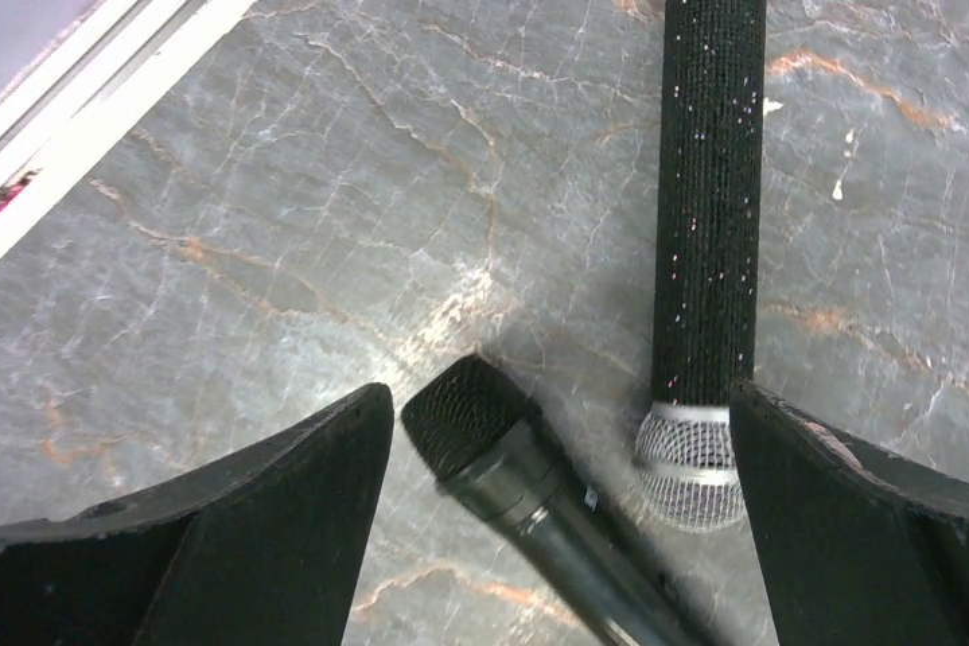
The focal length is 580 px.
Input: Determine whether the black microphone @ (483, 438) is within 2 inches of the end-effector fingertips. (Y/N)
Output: N
